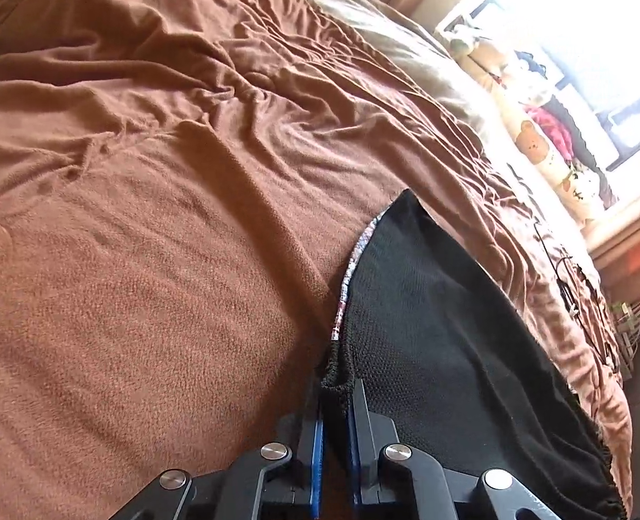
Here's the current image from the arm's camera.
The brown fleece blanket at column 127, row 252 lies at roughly 17 cm from the camera.
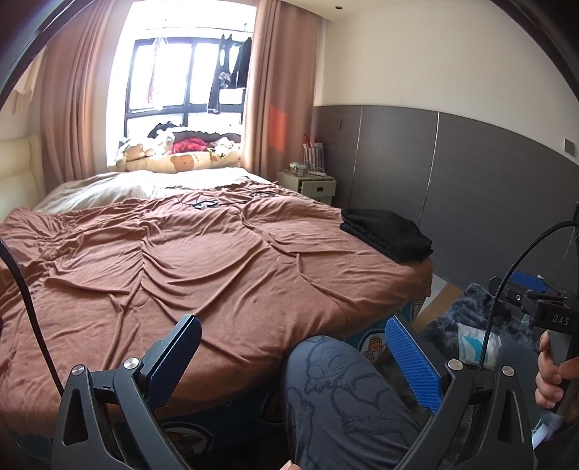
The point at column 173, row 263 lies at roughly 53 cm from the camera.
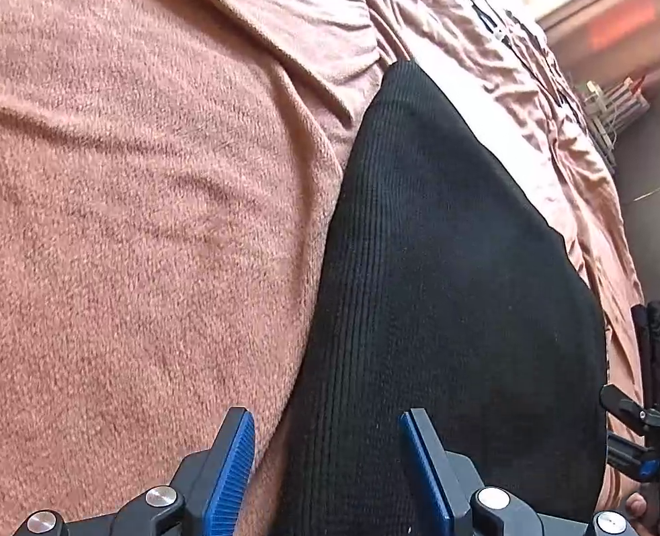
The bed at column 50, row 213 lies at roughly 11 cm from the camera.
